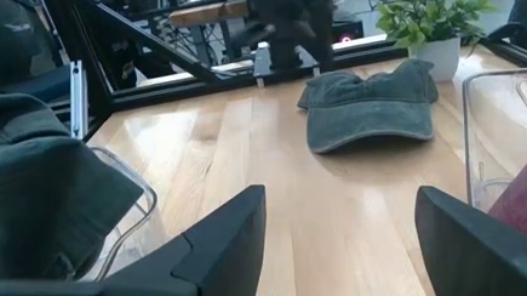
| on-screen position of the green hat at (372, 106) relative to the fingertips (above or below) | above |
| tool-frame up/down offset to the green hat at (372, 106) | down by 7.1 centimetres |
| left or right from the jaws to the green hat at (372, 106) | right |
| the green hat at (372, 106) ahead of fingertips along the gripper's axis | 37.1 centimetres |
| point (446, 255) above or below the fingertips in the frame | below |
